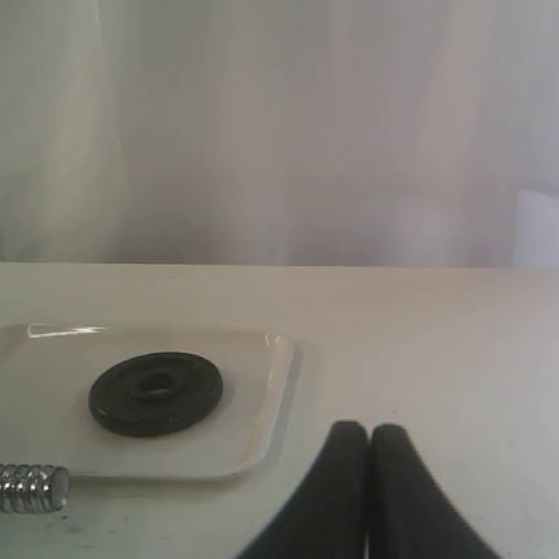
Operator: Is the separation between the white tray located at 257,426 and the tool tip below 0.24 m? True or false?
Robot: false
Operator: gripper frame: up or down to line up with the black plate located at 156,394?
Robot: down
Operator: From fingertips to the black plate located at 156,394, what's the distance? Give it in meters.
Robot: 0.395
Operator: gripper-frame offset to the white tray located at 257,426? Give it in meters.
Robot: 0.076 to the left, then 0.185 down, then 0.309 forward
